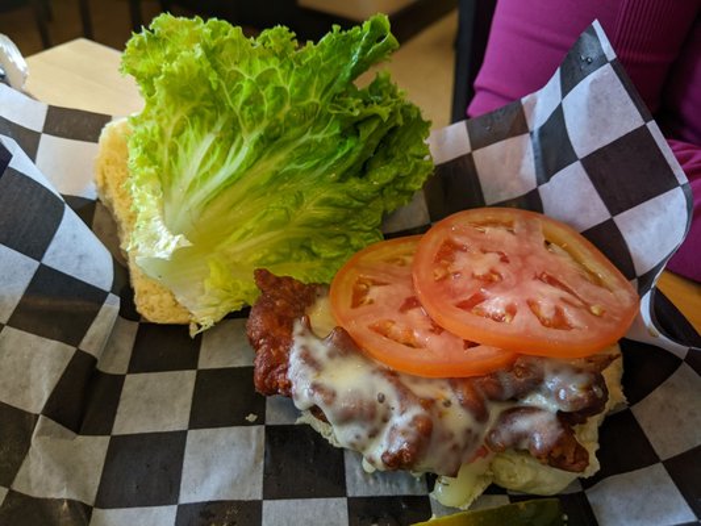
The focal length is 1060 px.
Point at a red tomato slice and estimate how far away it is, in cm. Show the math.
Position in the image: (521, 284)
Edges: (416, 253), (634, 316)
Size in pixels = √((634 − 416)² + (316 − 253)²) = 227 px
Actual size ≈ 7.7 cm
Depth = focal length × actual size / size in pixels = 1060 × 7.7 / 227 = 36.0 cm
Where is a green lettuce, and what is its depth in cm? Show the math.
Position in the image: (262, 154)
Edges: (128, 243), (391, 83)
Size in pixels = √((391 − 128)² + (243 − 83)²) = 308 px
Actual size ≈ 11.0 cm
Depth = focal length × actual size / size in pixels = 1060 × 11.0 / 308 = 37.9 cm
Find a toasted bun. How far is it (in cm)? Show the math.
Position in the image: (124, 218)
Edges: (103, 129), (161, 321)
Size in pixels = √((161 − 103)² + (321 − 129)²) = 201 px
Actual size ≈ 7.8 cm
Depth = focal length × actual size / size in pixels = 1060 × 7.8 / 201 = 41.1 cm
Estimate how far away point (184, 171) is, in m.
0.38
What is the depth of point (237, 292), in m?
0.39
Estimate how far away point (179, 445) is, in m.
0.36
